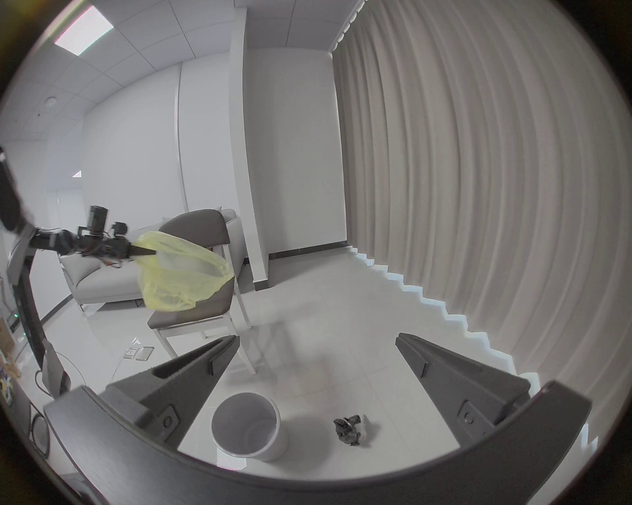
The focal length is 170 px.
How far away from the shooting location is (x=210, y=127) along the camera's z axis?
1538 millimetres

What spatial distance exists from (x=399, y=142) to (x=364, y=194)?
700 millimetres

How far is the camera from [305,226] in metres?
2.213

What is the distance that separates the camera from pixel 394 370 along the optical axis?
2.231ft

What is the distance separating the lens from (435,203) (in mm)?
907

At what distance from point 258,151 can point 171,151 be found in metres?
1.128

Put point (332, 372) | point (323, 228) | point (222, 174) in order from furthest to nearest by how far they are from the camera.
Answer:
1. point (323, 228)
2. point (222, 174)
3. point (332, 372)

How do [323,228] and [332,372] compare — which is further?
[323,228]

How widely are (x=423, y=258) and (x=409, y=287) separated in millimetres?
292

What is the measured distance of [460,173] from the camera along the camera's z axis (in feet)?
2.453

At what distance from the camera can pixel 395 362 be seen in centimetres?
72.4

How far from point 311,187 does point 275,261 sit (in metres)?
1.054

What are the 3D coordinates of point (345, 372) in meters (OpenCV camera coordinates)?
(0.143, 0.578, 0.714)

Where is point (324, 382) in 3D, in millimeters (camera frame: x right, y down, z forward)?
(37, 603, 679)

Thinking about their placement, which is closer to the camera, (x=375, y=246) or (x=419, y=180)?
(x=419, y=180)

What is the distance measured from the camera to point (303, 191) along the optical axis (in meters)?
2.071

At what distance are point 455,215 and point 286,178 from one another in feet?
5.855

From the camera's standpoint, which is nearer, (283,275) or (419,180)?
(419,180)

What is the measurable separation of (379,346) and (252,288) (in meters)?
1.219

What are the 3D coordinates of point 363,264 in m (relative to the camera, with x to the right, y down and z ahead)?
(0.537, 0.124, 1.877)

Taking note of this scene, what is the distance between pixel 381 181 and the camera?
55.99 inches

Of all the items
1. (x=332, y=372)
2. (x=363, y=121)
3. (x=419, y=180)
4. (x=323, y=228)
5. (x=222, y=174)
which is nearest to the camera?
(x=332, y=372)

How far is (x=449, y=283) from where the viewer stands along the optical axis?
3.084 feet
